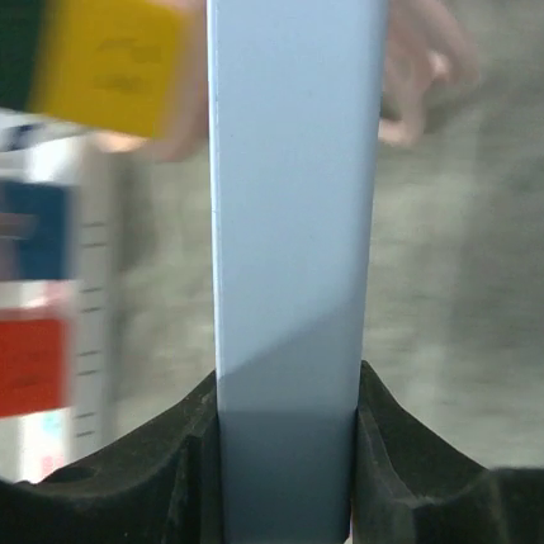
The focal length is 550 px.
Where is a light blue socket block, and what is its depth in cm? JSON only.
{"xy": [293, 50], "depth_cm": 8.1}
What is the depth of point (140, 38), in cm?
22.9
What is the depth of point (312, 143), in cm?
8.5
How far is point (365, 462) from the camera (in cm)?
7.9
